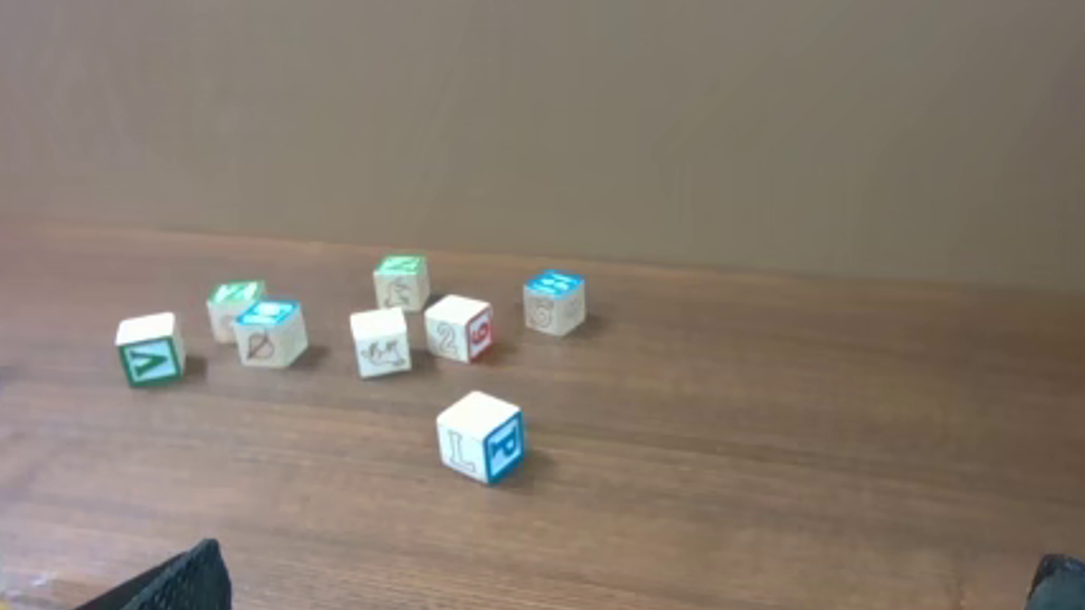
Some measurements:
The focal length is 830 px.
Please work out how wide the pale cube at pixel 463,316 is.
3.9 cm
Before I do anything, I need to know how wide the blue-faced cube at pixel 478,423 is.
4.1 cm
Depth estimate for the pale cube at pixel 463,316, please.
50.3 cm
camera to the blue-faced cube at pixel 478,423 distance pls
39.9 cm
